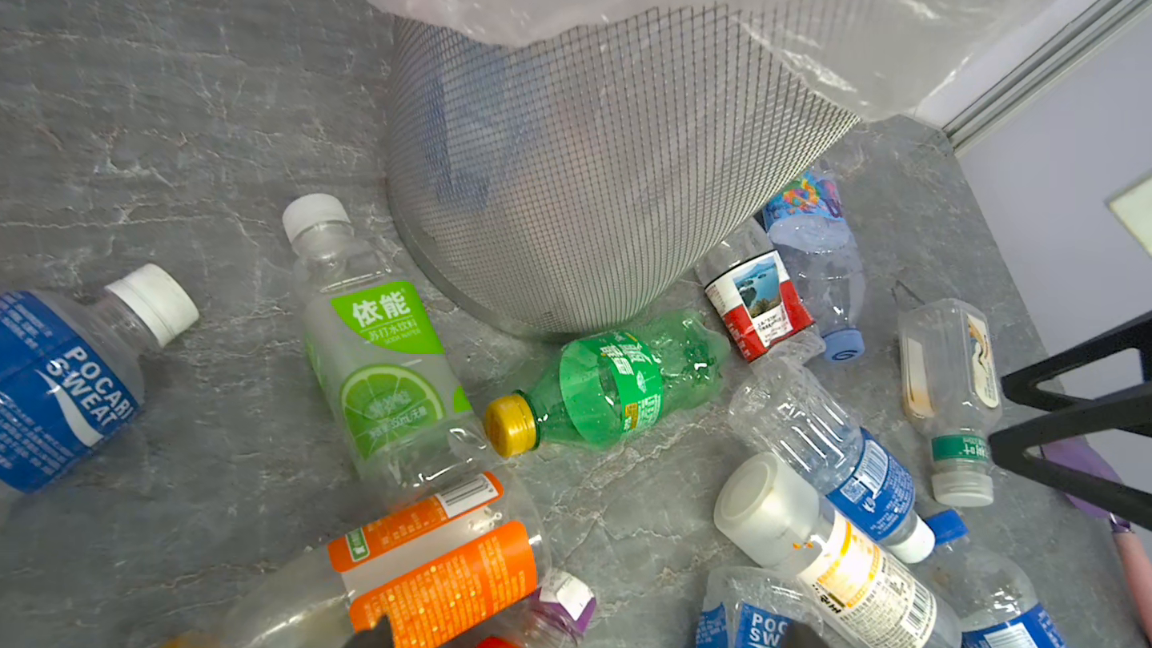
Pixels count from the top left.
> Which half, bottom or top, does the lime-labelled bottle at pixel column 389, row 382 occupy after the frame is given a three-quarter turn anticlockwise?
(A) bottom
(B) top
B
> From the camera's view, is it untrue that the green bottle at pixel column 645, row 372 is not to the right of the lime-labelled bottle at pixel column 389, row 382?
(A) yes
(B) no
A
